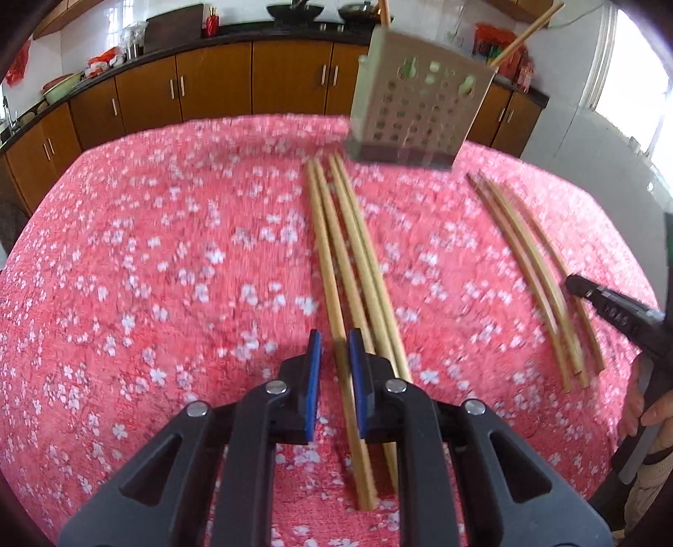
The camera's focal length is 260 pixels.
In this picture, how far from the camera is the surface at (x=380, y=475)? Tell me briefly.
Answer:
Depth: 9.0 cm.
Tell me which of the surface at (x=402, y=209) and the surface at (x=359, y=242) sits nearer to the lens. Tell me briefly.
Answer:
The surface at (x=359, y=242) is nearer the lens.
how far is it the surface at (x=380, y=475) to the surface at (x=487, y=307)
Tell me briefly.
Answer:
Close to 12.6 cm.
the depth at the surface at (x=115, y=259)? Tell me briefly.
Answer:
About 13.7 cm from the camera.
The surface at (x=487, y=307) — depth? Tell me briefly.
Answer:
It's roughly 15.5 cm from the lens.
Which is the more faraway one, the surface at (x=308, y=439) or the surface at (x=281, y=103)? Tell me briefly.
Answer:
It's the surface at (x=281, y=103).
Can you estimate how far the surface at (x=402, y=209) is from the surface at (x=281, y=103)? Tell me briefly.
Answer:
119.6 cm or so.
